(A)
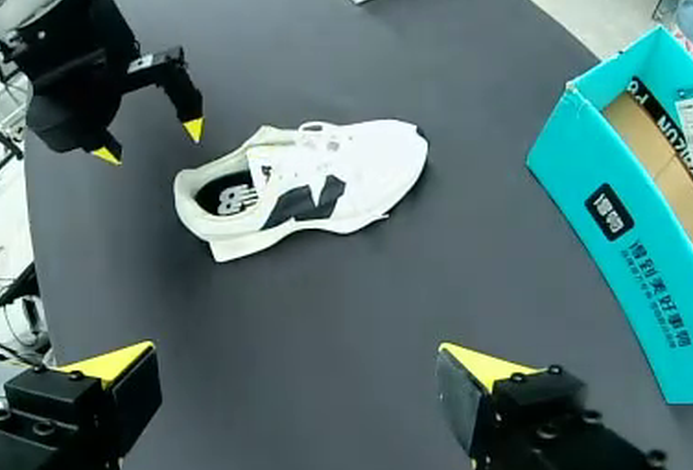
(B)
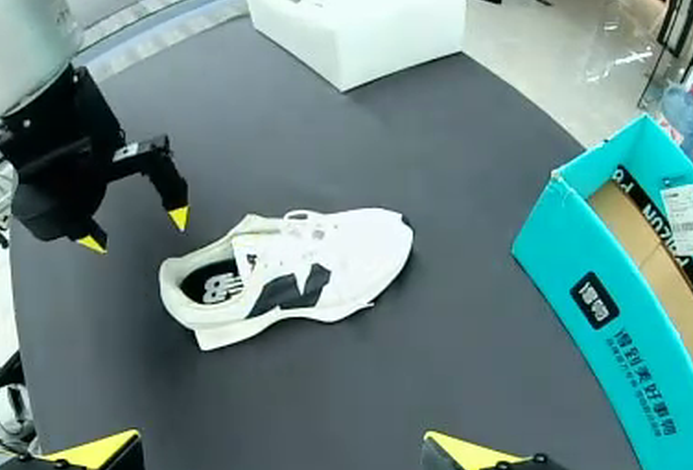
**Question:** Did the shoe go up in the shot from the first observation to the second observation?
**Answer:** no

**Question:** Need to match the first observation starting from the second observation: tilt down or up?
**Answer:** down

